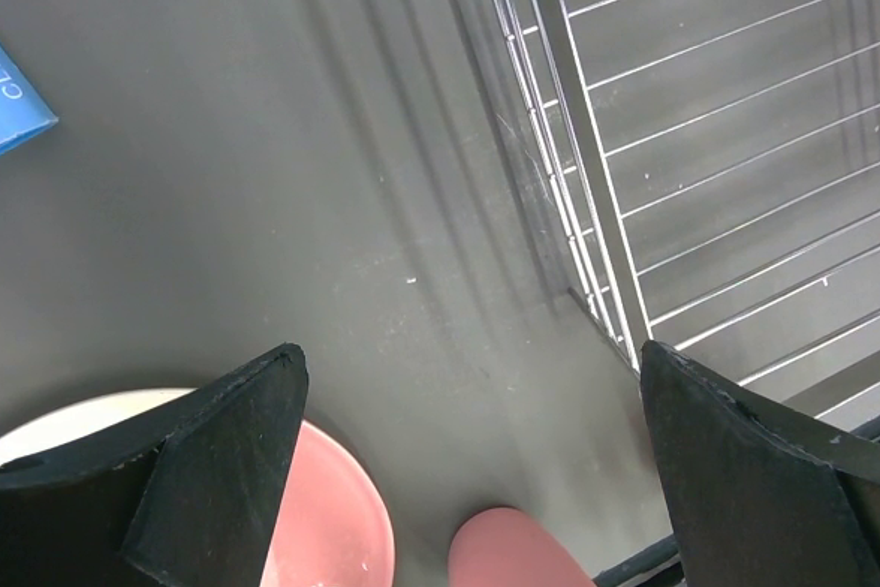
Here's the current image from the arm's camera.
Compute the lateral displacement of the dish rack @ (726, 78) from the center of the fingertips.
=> 12.9 cm to the right
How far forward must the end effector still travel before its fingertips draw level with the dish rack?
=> 18.8 cm
